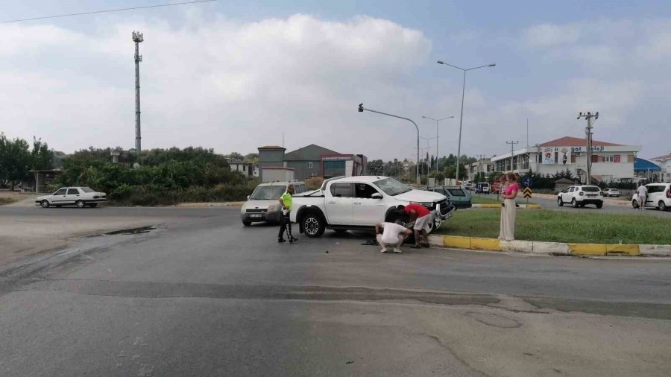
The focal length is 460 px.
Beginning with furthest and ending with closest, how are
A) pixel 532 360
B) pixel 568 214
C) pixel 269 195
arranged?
pixel 269 195
pixel 568 214
pixel 532 360

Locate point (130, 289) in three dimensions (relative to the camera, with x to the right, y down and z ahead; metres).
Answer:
(-3.29, 1.62, 7.42)

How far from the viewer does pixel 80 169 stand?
135ft

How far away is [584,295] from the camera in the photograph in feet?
21.2

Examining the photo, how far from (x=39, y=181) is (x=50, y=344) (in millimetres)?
60033

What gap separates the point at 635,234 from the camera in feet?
35.8

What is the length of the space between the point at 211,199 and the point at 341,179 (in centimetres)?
2715

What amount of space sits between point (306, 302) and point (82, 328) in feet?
8.91

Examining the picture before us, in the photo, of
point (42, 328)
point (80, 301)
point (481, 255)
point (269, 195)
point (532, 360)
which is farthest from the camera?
point (269, 195)

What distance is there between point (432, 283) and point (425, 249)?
3.89 metres

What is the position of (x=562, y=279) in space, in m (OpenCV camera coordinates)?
(3.71, 1.48, 7.56)

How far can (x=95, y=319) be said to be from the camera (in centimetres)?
576

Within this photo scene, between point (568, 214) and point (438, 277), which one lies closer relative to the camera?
point (438, 277)

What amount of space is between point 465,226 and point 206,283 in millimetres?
8478

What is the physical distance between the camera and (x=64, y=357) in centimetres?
449

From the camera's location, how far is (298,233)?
50.0 ft

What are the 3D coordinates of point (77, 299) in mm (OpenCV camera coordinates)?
(-3814, 1635, 6836)

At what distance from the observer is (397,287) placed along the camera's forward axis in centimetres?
712

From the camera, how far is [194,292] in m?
7.11

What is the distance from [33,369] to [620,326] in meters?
5.94

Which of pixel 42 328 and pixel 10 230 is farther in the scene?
pixel 10 230

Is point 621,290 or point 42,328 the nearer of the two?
point 42,328

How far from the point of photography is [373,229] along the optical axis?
12906 mm
